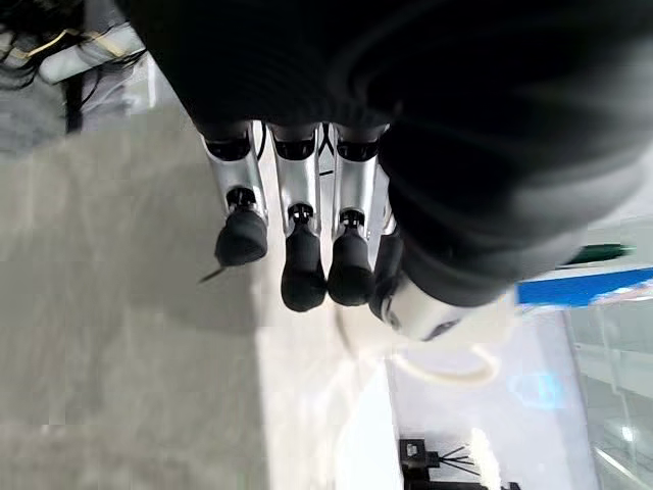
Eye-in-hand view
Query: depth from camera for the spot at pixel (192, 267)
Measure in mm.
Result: Measured from the camera, the spot at pixel (192, 267) is 184 mm away.
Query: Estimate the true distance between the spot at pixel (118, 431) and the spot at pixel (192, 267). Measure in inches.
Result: The segment joining the spot at pixel (118, 431) and the spot at pixel (192, 267) has a length of 4.1 in.
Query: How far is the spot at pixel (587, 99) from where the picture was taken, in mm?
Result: Looking through the camera, the spot at pixel (587, 99) is about 44 mm away.
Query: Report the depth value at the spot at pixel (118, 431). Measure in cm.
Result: The spot at pixel (118, 431) is at a depth of 18.5 cm.
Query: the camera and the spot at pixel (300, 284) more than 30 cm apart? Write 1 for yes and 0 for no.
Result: 0
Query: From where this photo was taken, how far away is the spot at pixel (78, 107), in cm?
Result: Along the camera's viewing axis, the spot at pixel (78, 107) is 78.6 cm out.
